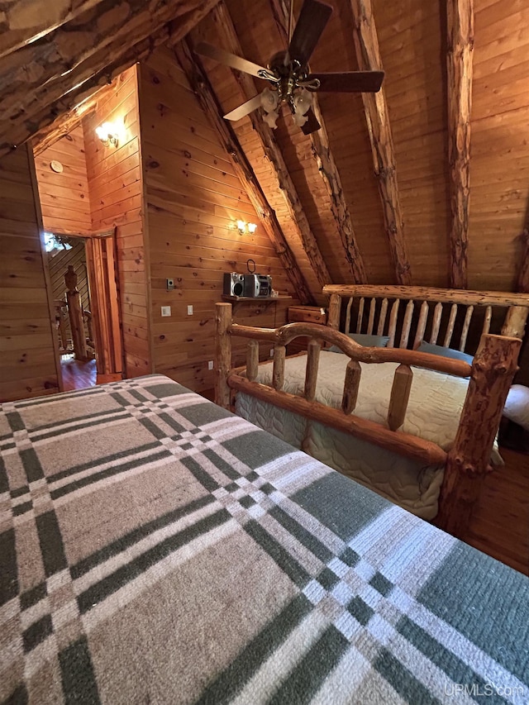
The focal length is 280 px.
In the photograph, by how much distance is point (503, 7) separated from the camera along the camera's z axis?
5.57ft

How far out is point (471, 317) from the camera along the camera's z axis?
319cm

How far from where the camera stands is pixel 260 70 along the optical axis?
1.61m

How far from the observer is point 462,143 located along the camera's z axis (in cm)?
216

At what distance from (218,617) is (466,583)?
509 mm

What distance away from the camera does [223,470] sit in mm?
876

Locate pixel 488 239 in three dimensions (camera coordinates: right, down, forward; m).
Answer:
(2.13, -1.08, 2.67)

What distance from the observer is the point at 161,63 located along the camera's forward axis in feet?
8.67

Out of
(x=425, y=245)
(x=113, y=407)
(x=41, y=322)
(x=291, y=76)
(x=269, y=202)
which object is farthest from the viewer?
(x=269, y=202)

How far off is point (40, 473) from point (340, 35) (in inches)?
128

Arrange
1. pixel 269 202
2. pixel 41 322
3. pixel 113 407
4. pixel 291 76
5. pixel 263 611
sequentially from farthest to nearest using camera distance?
pixel 269 202 → pixel 41 322 → pixel 291 76 → pixel 113 407 → pixel 263 611

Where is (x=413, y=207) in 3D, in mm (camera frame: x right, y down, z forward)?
(1474, -1437, 2770)

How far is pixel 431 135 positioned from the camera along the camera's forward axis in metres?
2.29

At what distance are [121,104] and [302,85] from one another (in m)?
2.18

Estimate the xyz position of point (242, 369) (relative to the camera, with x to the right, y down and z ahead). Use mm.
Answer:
(-192, 152, 2455)

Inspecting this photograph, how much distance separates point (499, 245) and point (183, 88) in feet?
11.4

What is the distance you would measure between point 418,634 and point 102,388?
1470 mm

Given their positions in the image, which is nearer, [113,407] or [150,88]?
[113,407]

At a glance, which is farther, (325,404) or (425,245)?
(425,245)

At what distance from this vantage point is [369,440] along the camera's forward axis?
65.0 inches

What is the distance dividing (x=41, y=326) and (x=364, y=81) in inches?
114

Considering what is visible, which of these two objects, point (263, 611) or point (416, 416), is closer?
point (263, 611)

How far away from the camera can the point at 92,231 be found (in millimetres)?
3525
